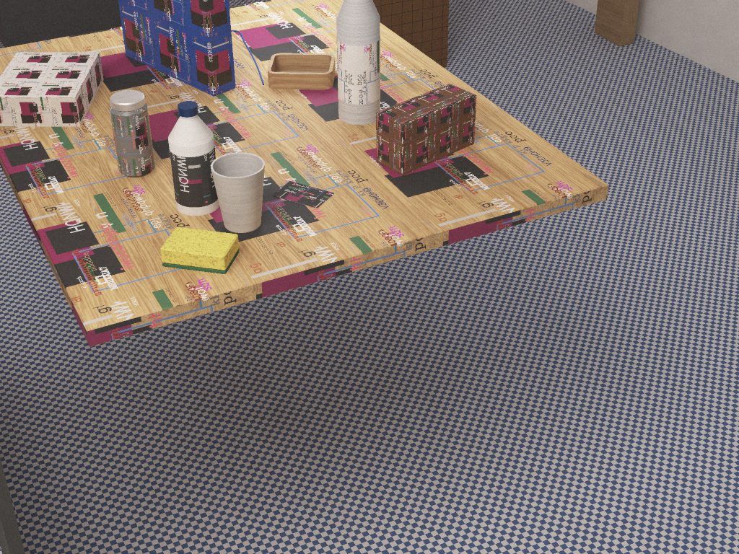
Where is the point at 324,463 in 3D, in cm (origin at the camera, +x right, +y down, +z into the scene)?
(-9.9, 40.8, 245.7)

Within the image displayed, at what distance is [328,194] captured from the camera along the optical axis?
1.80 metres

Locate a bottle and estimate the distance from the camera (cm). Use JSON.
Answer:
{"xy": [193, 162], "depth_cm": 169.9}

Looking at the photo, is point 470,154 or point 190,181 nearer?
point 190,181

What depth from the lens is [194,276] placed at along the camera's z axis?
5.279 feet

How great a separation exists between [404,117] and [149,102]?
1.794 ft

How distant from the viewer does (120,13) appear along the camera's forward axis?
87.78 inches

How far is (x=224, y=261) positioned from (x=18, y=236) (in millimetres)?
1840

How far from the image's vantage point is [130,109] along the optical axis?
178.4cm

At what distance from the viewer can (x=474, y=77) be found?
4.16 m

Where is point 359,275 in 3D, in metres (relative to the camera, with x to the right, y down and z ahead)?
(-0.027, -0.003, 3.068)

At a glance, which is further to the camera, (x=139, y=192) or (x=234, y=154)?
(x=139, y=192)

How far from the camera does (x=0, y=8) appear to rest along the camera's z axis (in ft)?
14.08

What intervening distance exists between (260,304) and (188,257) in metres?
1.35

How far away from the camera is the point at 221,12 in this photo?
204.7 centimetres

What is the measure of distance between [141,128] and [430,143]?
473 mm

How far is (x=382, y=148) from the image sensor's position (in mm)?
1865

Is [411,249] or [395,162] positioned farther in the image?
[395,162]

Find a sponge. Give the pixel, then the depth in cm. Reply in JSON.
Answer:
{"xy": [200, 250], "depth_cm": 160.8}
